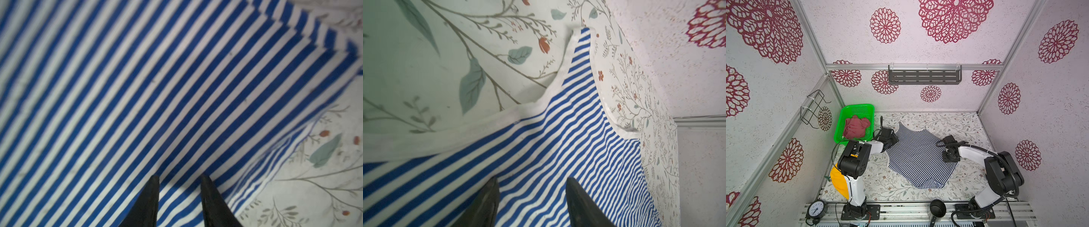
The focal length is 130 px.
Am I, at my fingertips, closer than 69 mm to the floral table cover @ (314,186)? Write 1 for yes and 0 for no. 0
